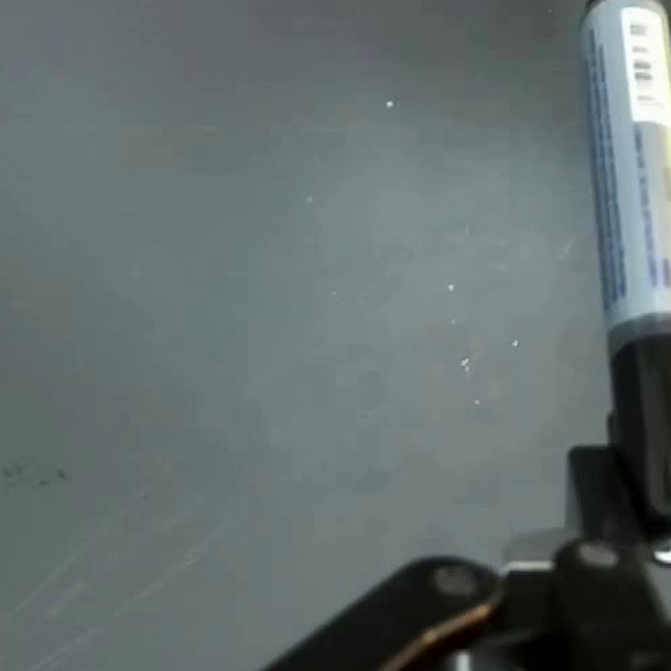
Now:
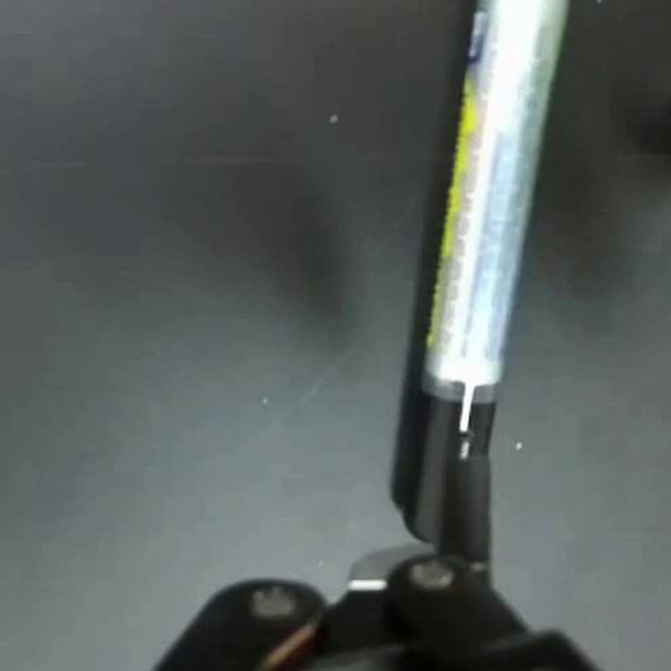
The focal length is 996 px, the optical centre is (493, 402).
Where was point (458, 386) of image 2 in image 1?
moved
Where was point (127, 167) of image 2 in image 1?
[248, 131]
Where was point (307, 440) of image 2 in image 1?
[361, 324]
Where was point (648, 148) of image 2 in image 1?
hidden
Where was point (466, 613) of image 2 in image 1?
on the gripper
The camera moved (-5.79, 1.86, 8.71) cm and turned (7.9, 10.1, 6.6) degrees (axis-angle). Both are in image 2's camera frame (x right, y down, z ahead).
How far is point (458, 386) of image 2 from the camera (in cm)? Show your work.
In image 1: it moved, so can't triangulate
Estimated depth ≈ 22.2 cm
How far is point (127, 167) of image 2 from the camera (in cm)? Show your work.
In image 1: (248, 131)
Lens distortion: small
Corrected for the turn = (248, 131) rotated by (-7.9, -10.1, -6.6) degrees = (37, 303)
Shift in y = 303 − 167 = 136 px
Pixels from centre = 303 − 402 = -99 px
Depth = (focal length × move down − pixels from centre × move ahead) ÷ shift = (996 × 1.86 − (-99) × 8.71) ÷ 136 = (1852.56 − (-862.29)) ÷ 136 = 2714.85 ÷ 136 = 20.0 cm
